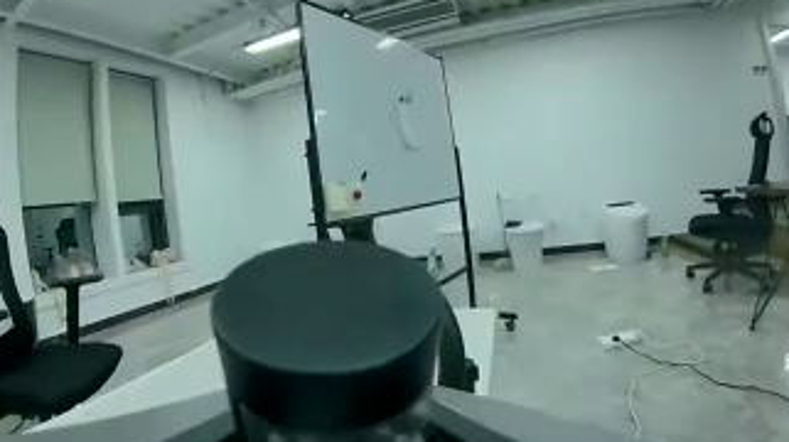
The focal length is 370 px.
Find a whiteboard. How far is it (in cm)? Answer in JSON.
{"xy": [377, 94], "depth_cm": 165.0}
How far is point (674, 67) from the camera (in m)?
3.036
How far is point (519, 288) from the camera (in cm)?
288.6
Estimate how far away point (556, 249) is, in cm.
372.0
